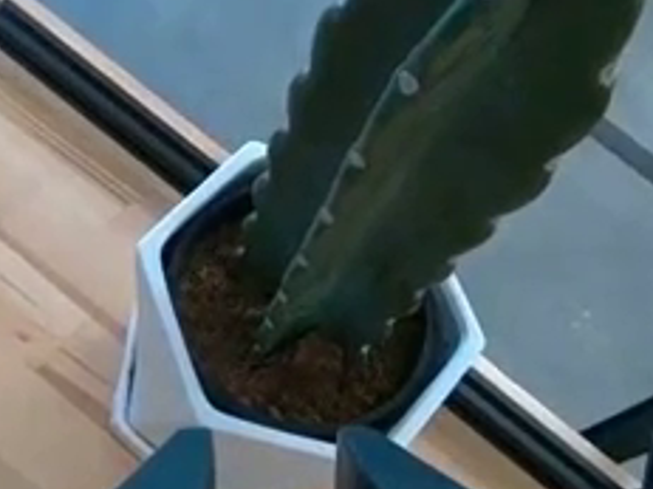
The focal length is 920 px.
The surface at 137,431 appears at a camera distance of 0.43 metres.
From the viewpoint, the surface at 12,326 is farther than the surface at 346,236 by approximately 0.18 metres.
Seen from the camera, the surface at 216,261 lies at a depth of 0.37 metres.
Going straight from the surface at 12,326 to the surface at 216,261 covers 0.15 metres.
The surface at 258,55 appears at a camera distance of 1.80 metres.
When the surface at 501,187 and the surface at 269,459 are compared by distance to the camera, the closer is the surface at 501,187.
